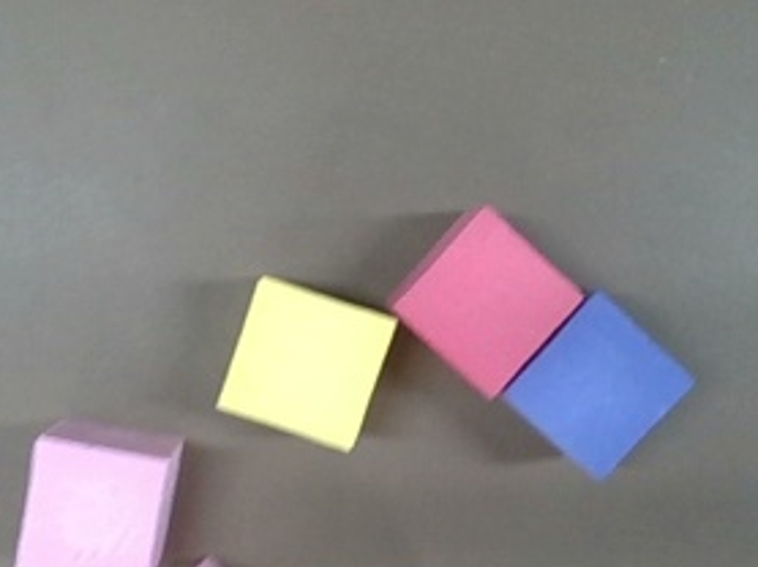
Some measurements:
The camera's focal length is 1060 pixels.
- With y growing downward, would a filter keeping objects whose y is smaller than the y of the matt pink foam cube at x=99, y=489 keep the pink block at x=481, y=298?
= yes
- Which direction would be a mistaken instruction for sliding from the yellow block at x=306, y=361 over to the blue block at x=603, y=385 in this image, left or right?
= left
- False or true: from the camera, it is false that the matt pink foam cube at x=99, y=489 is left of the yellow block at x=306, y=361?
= false
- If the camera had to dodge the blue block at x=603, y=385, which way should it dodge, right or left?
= left
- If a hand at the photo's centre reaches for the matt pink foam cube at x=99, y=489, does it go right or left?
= left
